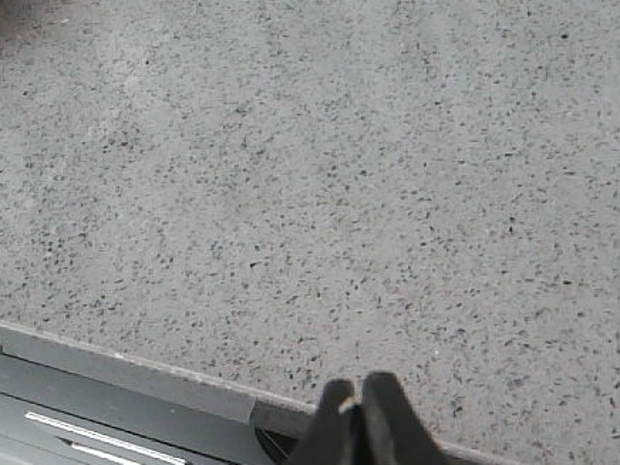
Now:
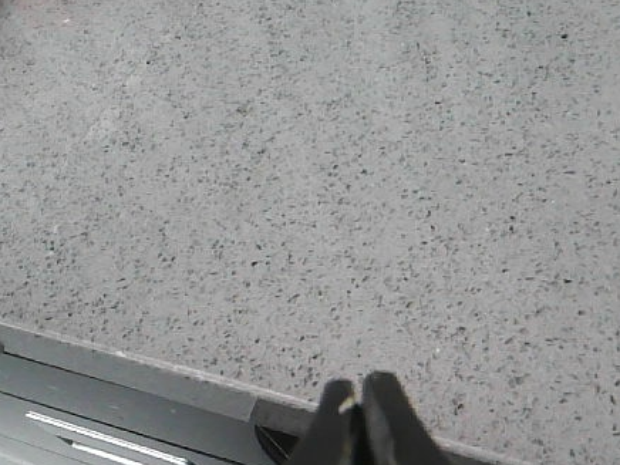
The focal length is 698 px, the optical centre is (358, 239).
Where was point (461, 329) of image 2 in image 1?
[460, 331]
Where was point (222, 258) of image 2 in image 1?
[221, 259]
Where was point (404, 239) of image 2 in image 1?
[403, 240]
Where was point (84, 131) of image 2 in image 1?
[83, 132]
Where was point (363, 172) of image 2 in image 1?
[362, 173]
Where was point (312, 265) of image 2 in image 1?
[310, 266]
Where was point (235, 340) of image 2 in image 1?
[233, 342]
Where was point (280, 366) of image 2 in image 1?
[279, 368]
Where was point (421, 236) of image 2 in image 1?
[420, 237]
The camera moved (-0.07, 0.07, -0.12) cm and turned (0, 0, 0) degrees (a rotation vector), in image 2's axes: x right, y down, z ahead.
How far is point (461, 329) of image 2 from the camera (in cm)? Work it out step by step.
Same point in image 1: (460, 331)
Lens distortion: small
With the camera's turn undone = (460, 331) rotated by (0, 0, 0) degrees = (460, 331)
Parallax in y = 331 - 329 = 2 px, too small to triangulate
Depth ≈ 26.7 cm
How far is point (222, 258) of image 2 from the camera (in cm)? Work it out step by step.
Same point in image 1: (221, 259)
Lens distortion: small
With the camera's turn undone = (221, 259) rotated by (0, 0, 0) degrees = (221, 259)
Parallax in x = 221 - 222 = -1 px, too small to triangulate
Depth ≈ 31.3 cm
